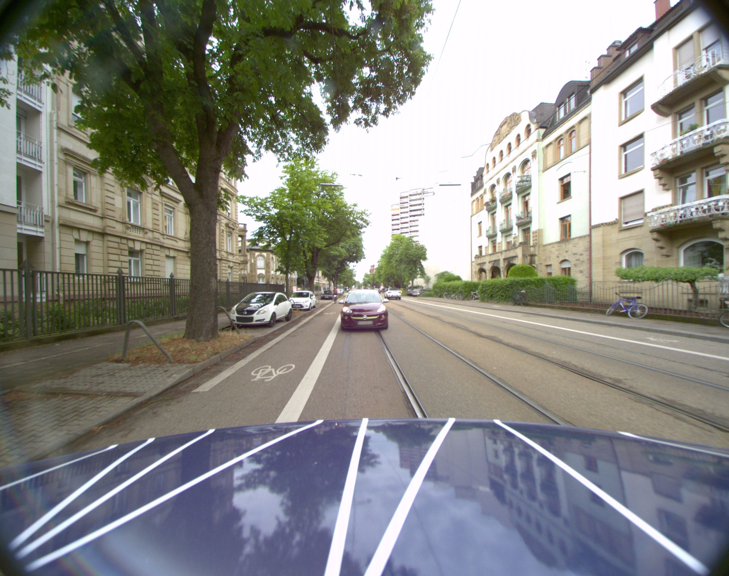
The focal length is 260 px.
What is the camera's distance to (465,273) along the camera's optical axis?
45.1m

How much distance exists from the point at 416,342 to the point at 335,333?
3.24 m

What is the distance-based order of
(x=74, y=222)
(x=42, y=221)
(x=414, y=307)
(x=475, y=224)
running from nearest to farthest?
1. (x=42, y=221)
2. (x=74, y=222)
3. (x=414, y=307)
4. (x=475, y=224)

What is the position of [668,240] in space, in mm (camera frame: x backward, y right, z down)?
(-14196, 16769, -2821)

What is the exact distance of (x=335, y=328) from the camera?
34.9 ft

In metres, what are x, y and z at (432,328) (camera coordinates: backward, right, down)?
(-10.20, 2.64, 1.48)

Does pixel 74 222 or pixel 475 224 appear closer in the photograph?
pixel 74 222

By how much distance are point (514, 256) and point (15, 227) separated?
1294 inches

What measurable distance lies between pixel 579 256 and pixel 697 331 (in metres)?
14.1

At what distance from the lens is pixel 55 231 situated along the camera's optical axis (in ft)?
39.7

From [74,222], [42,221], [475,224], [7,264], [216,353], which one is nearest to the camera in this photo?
[216,353]

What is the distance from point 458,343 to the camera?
7.41 m

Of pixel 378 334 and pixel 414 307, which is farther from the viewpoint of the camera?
pixel 414 307

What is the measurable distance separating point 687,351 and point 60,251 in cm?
2372

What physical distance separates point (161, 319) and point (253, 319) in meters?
4.57

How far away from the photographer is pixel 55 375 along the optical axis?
16.1ft

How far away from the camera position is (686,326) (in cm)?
913

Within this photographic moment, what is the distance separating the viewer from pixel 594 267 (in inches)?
745

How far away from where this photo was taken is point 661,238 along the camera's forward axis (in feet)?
46.5

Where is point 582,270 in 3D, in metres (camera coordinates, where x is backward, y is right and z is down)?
(-20.06, 17.01, -1.58)

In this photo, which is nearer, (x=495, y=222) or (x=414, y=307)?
(x=414, y=307)

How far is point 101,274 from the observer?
1429 cm

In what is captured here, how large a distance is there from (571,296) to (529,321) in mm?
8606
